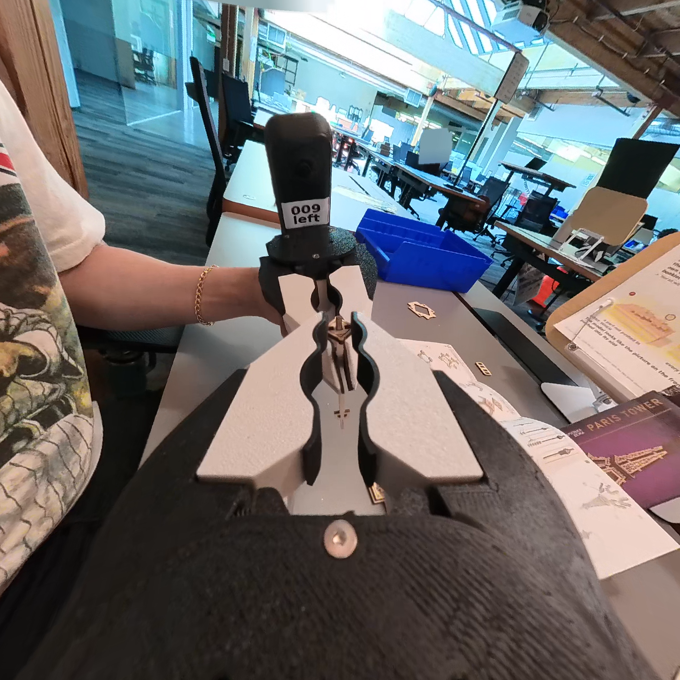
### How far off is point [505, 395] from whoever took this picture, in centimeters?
Maybe 45.5 centimeters.

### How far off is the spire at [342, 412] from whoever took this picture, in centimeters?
Maybe 19.9 centimeters.

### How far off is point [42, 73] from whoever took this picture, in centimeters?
Maybe 53.0 centimeters.

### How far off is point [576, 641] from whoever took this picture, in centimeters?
Maybe 3.9 centimeters.

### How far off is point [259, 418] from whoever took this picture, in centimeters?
Maybe 7.7 centimeters.

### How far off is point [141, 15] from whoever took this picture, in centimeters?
Maybe 391.8 centimeters.

